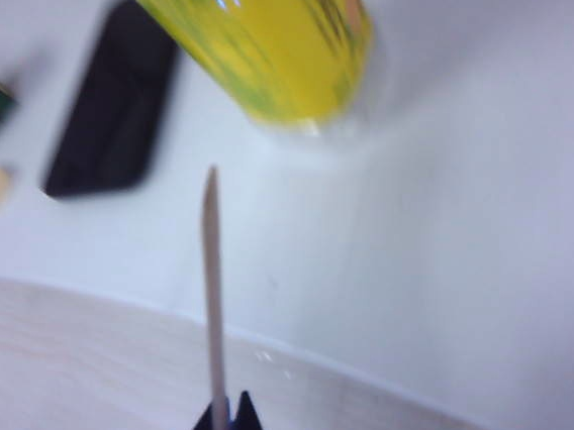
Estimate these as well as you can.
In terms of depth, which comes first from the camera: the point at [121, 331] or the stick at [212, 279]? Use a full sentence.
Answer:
Measured from the camera, the closer of the point at [121, 331] and the stick at [212, 279] is the stick at [212, 279].
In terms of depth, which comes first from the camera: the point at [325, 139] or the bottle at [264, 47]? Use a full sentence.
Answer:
Measured from the camera, the closer of the point at [325, 139] and the bottle at [264, 47] is the bottle at [264, 47].
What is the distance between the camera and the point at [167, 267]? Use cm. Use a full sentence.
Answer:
Looking through the camera, the point at [167, 267] is about 22.8 centimeters away.
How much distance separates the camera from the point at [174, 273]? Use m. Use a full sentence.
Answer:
The z-distance from the camera to the point at [174, 273] is 0.224 meters.
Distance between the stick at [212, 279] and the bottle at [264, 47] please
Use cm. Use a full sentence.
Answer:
The Euclidean distance from the stick at [212, 279] to the bottle at [264, 47] measures 10.6 centimeters.
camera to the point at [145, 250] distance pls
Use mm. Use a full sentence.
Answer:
The estimated depth of the point at [145, 250] from the camera is 240 millimeters.
